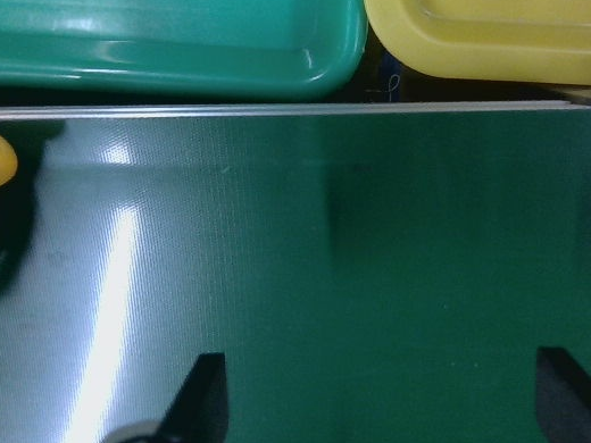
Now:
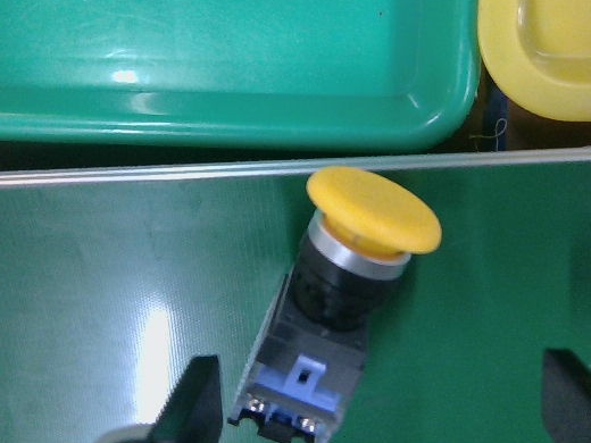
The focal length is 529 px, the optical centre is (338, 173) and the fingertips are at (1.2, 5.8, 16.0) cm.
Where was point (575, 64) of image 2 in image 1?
[459, 25]
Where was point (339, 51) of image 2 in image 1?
[242, 4]
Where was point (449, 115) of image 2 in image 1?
[339, 68]
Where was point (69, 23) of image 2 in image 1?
out of view
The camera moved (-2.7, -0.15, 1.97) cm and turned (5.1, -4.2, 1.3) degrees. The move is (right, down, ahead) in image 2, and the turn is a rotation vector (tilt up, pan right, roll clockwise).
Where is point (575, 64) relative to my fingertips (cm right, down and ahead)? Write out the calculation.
In image 1: (459, 25)
Lens distortion: small
Corrected for the turn = (459, 25) rotated by (-5.1, 4.2, -1.3) degrees = (495, 69)
Shift in x = 495 − 575 = -80 px
Pixels from centre = 495 − 338 = 157 px
Depth = (focal length × move right − pixels from centre × move ahead) / shift = (529 × (-2.7) − 157 × 1.97) / (-80) = (-1428.3 − 309.29) / (-80) = -1737.59 / (-80) = 21.7 cm
Right of the camera = (x − centre x) × depth / focal length = (575 − 338) × 21.7 / 529 = 9.7 cm
Down from the camera = (y − centre y) × depth / focal length = (64 − 173) × 21.7 / 529 = -4.5 cm
From the fingertips = (right, down, depth) − fingertips = (9.7, -4.5, 21.7) − (1.2, 5.8, 16.0) = (8.5, -10.3, 5.7) cm
Would the fingertips close on that exact spot? no
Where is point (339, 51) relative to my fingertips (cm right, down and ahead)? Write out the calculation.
In image 1: (242, 4)
Lens distortion: small
Corrected for the turn = (242, 4) rotated by (-5.1, 4.2, -1.3) degrees = (280, 58)
Shift in x = 280 − 339 = -59 px
Pixels from centre = 280 − 338 = -58 px
Depth = (focal length × move right − pixels from centre × move ahead) / shift = (529 × (-2.7) − (-58) × 1.97) / (-59) = (-1428.3 − (-114.26)) / (-59) = -1314.04 / (-59) = 22.3 cm
Right of the camera = (x − centre x) × depth / focal length = (339 − 338) × 22.3 / 529 = 0.0 cm
Down from the camera = (y − centre y) × depth / focal length = (51 − 173) × 22.3 / 529 = -5.1 cm
From the fingertips = (right, down, depth) − fingertips = (0.0, -5.1, 22.3) − (1.2, 5.8, 16.0) = (-1.2, -10.9, 6.3) cm
Would the fingertips close on that exact spot? no
